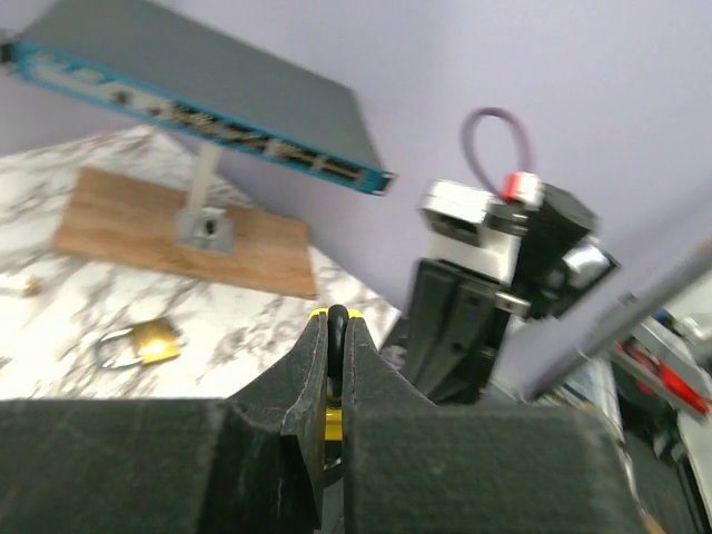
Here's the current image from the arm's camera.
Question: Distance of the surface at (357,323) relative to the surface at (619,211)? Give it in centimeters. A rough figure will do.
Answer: 75 cm

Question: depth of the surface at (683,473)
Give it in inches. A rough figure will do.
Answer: 99 in

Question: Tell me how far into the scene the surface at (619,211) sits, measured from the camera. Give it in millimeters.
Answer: 730 mm

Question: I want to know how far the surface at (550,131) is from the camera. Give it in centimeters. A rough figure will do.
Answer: 72 cm

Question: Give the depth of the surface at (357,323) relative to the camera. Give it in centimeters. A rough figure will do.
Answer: 14 cm

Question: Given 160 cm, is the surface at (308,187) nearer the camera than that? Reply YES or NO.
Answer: YES

